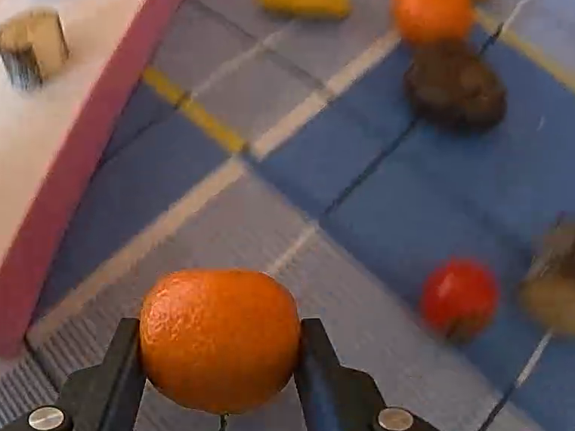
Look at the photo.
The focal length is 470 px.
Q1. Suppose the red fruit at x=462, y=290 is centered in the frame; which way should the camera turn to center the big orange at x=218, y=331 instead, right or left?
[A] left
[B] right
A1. A

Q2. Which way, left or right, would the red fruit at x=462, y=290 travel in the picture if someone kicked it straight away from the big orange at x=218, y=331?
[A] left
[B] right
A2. B

